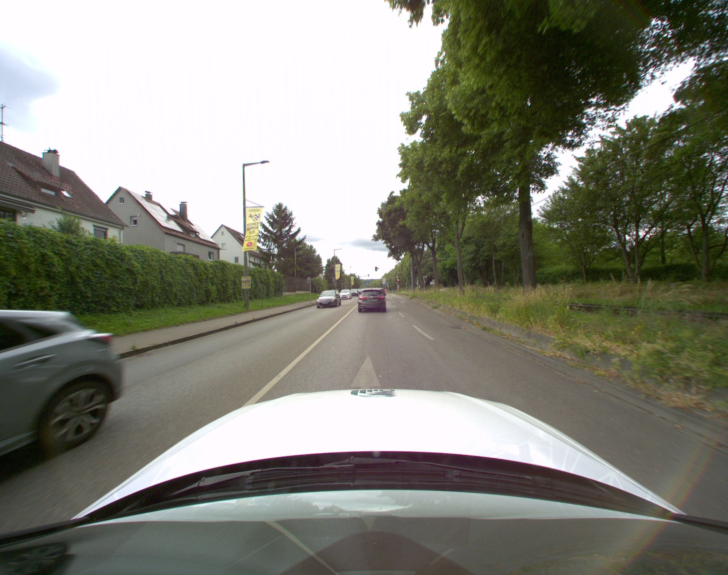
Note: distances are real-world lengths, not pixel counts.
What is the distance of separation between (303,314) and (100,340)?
1431cm

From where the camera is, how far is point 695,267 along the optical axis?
18467mm

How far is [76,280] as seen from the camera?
10.2 meters

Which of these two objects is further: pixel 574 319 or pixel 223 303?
pixel 223 303

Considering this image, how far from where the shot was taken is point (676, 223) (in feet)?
56.9

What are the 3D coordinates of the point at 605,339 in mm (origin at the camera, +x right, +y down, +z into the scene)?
(4798, 1070, 5529)

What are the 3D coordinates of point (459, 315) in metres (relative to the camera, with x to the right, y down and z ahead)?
(3.84, 1.27, 11.64)

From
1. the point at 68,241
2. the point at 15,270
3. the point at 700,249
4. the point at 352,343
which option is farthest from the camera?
the point at 700,249

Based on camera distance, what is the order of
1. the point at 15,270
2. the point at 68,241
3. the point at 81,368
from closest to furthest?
the point at 81,368 → the point at 15,270 → the point at 68,241

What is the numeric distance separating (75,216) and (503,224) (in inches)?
1779

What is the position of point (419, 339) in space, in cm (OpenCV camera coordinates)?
(142, 152, 775)

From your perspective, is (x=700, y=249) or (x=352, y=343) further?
(x=700, y=249)

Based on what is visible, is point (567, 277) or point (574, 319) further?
point (567, 277)

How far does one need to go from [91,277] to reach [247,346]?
324 inches

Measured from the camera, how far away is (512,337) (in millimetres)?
7073

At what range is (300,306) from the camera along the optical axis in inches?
996

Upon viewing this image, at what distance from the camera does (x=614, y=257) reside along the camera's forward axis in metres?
22.6

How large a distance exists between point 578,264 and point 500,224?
14495mm

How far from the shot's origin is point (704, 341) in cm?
411

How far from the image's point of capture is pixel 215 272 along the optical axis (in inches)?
765

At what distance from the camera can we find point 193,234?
35346 mm

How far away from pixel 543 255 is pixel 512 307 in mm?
30335

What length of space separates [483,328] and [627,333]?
3.78 meters
